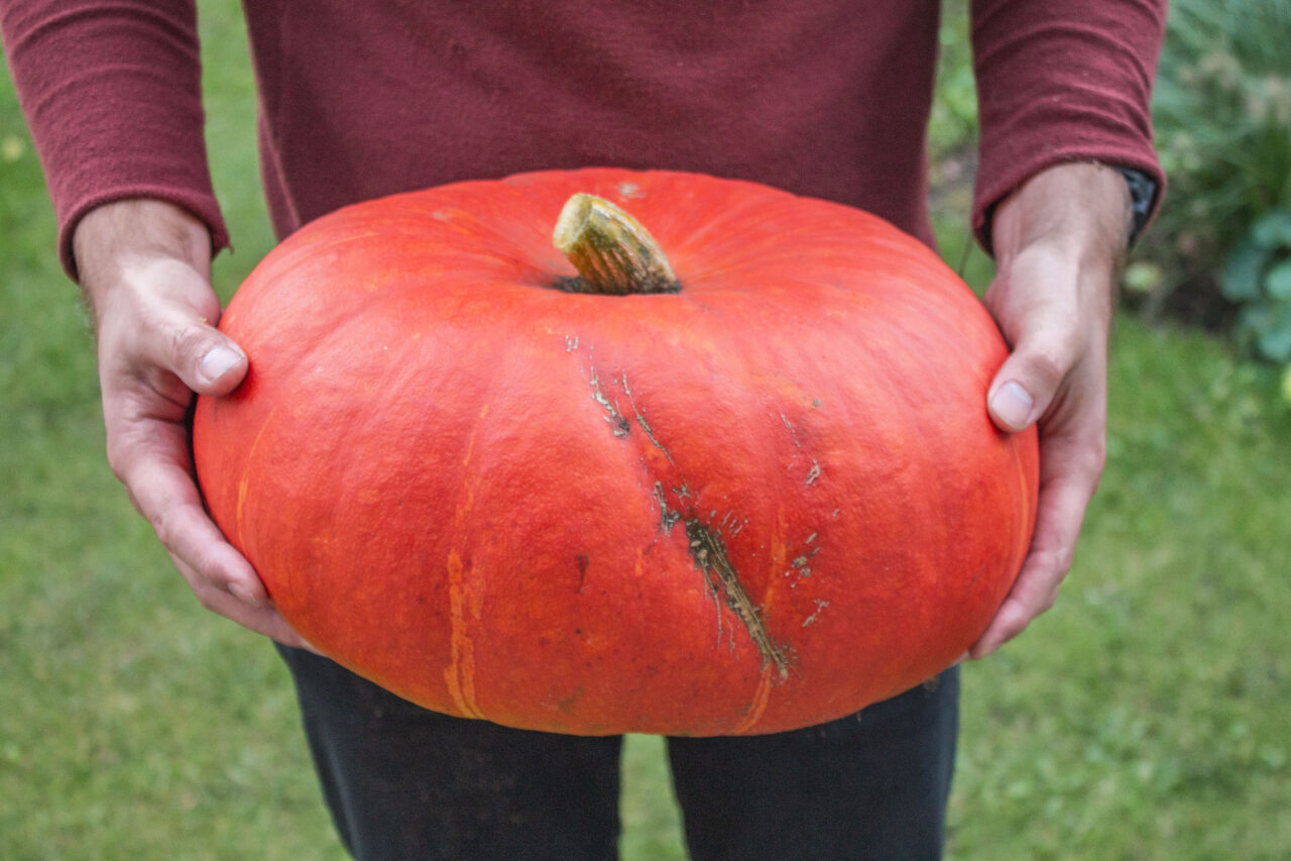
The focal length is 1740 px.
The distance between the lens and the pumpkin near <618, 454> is 73 cm.
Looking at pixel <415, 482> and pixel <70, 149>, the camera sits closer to pixel <415, 482>.
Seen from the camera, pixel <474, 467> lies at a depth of 74 cm.
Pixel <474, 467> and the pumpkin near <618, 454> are 6 cm apart.
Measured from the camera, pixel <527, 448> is 74 cm away.
